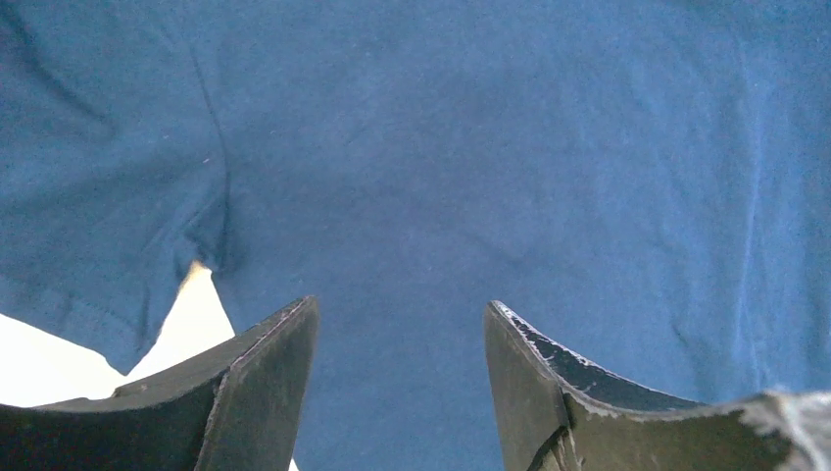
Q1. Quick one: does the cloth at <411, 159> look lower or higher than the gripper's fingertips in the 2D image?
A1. higher

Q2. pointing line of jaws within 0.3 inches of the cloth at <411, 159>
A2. no

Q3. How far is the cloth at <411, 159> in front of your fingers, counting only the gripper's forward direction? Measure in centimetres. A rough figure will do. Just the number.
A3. 11

